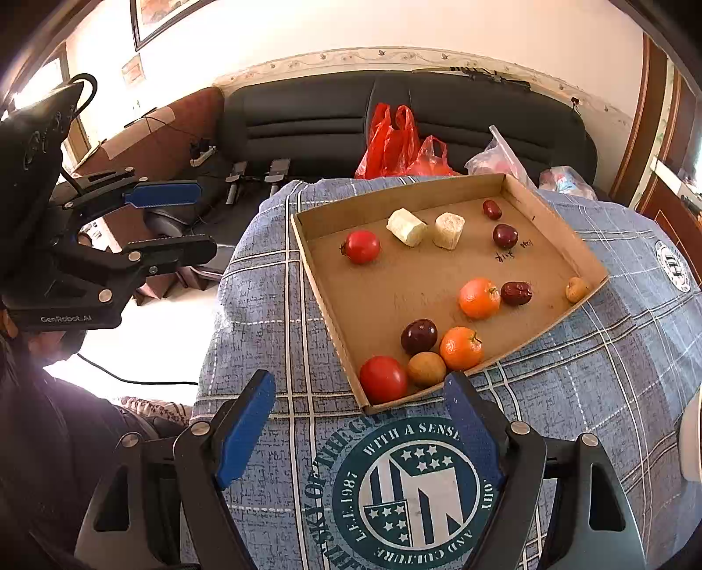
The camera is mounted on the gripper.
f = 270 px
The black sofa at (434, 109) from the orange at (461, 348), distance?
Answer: From the black sofa at (434, 109) to the orange at (461, 348) it is 106.1 cm.
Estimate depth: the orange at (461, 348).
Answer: The depth at the orange at (461, 348) is 17.8 cm.
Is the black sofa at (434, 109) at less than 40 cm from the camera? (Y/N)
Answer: N
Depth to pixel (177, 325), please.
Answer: Measured from the camera, pixel (177, 325) is 110.7 cm away.
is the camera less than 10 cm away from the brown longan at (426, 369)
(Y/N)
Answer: N
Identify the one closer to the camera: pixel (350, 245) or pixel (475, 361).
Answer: In the depth comparison of pixel (350, 245) and pixel (475, 361), the closer one is pixel (475, 361).
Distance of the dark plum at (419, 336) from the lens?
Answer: The estimated depth of the dark plum at (419, 336) from the camera is 19.2 cm.
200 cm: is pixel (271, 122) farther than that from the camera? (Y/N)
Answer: N
